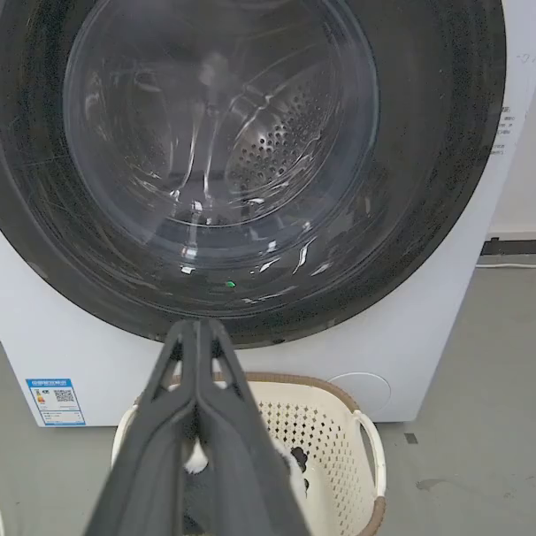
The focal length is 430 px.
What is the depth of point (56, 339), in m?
0.579
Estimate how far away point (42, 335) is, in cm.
57.5
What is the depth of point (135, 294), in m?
0.484
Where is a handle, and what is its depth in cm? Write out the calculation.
Pixel: (363, 418)
Endpoints: (364, 414), (385, 490)
Size in the image = sqrt((385 - 364)^2 + (490 - 414)^2) = 79 px
Actual size ≈ 9.1 cm
Depth = focal length * actual size / size in the image = 430 * 9.1 / 79 = 49.5 cm
